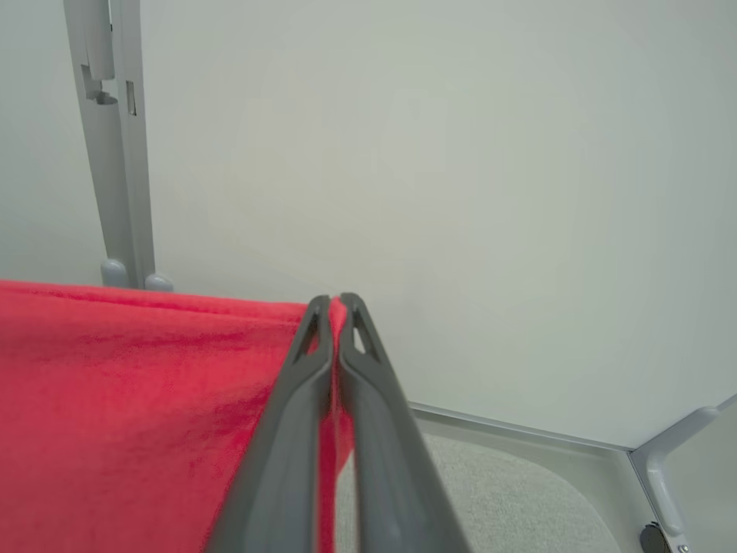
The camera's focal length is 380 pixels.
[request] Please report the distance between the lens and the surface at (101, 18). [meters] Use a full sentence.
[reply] Seen from the camera, the surface at (101, 18) lies at a depth of 0.327 meters.
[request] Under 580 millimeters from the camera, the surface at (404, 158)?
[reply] Yes.
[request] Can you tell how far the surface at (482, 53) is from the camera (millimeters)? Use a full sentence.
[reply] Relative to the camera, the surface at (482, 53) sits at a depth of 368 millimeters.
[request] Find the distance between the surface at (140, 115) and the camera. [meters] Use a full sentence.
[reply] The surface at (140, 115) appears at a camera distance of 0.383 meters.
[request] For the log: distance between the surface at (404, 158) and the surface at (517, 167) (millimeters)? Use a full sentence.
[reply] Measured in 3D, the distance from the surface at (404, 158) to the surface at (517, 167) is 127 millimeters.
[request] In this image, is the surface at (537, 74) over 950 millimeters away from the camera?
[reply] No.
